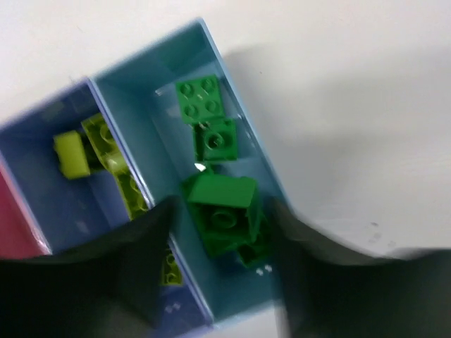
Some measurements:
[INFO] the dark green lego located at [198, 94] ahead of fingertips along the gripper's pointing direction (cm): 9.0
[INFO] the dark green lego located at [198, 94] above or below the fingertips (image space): above
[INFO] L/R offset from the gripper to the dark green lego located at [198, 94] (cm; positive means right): -1.9
